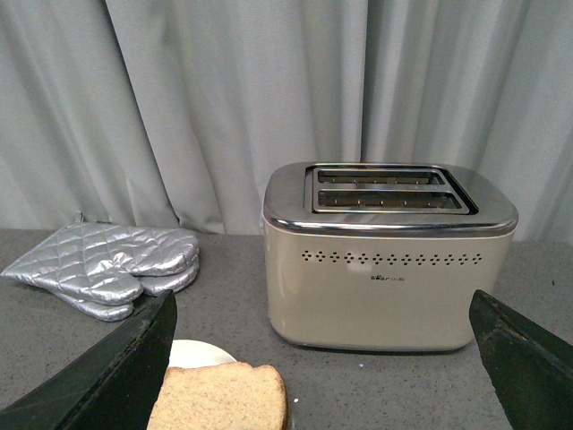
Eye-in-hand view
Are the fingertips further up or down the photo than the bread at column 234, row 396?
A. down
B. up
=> B. up
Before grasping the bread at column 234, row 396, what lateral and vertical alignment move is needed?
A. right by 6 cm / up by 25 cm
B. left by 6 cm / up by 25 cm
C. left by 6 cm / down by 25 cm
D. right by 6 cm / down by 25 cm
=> C. left by 6 cm / down by 25 cm
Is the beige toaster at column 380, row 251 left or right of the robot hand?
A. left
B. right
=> B. right
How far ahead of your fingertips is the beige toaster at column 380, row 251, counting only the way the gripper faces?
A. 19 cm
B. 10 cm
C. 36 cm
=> A. 19 cm
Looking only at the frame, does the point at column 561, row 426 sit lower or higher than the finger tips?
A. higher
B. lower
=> B. lower
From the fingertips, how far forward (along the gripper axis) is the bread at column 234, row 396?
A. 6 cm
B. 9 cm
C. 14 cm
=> C. 14 cm
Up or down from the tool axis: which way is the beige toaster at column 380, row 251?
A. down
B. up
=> A. down
